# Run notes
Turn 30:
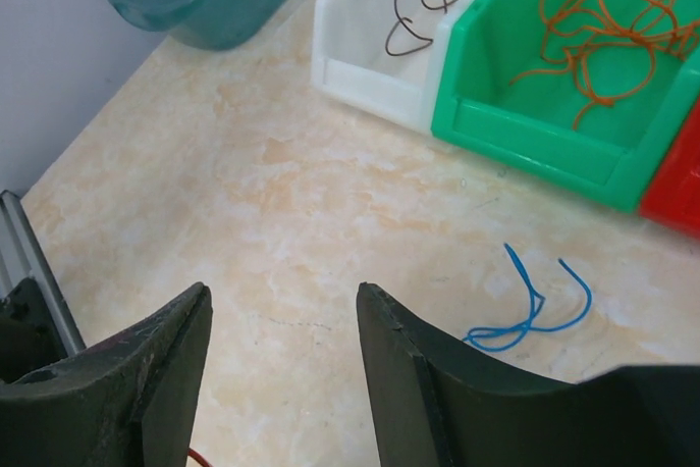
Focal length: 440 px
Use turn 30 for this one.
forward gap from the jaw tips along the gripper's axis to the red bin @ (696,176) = 5.7 cm
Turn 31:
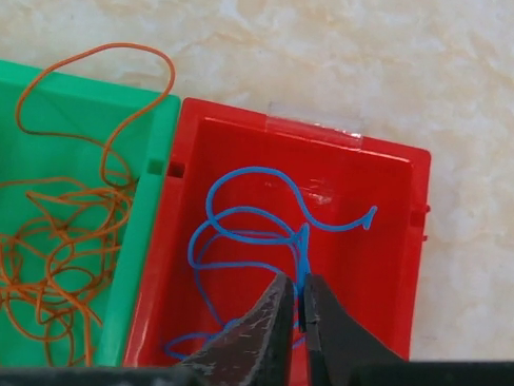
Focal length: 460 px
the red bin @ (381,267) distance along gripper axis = 4.7 cm
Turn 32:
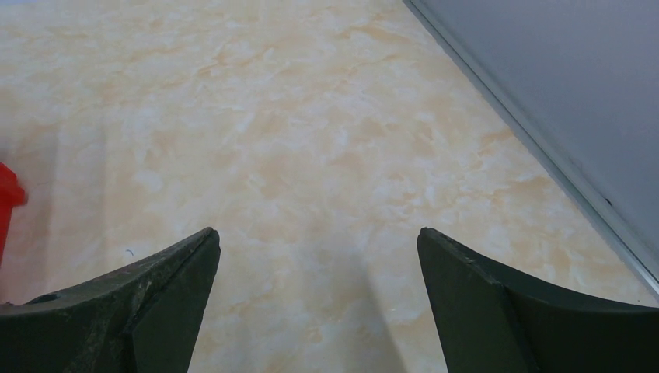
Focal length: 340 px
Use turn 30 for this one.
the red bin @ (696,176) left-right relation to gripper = Right
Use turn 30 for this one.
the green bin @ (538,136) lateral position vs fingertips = 13.3 cm right
